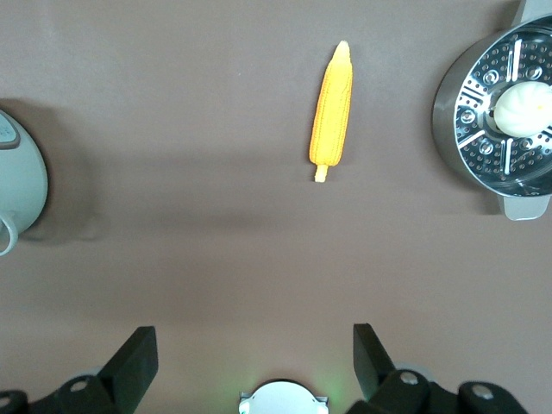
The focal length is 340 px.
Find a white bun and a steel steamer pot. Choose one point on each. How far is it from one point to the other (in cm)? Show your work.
White bun: pixel (522, 108), depth ≈ 46.7 cm
Steel steamer pot: pixel (453, 129), depth ≈ 44.3 cm
Gap across the image ≈ 11.7 cm
Depth gap = 46.7 − 44.3 = 2.4 cm
Distance = √(gap across the image² + depth gap²) = √(11.7² + 2.4²) = 11.9 cm
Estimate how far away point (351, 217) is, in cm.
57.3
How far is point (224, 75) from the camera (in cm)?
51.7
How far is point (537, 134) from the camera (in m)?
0.51
